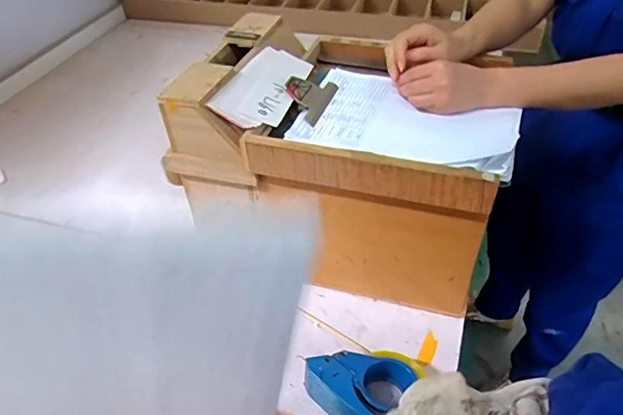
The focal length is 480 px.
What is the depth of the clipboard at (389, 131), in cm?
68.5
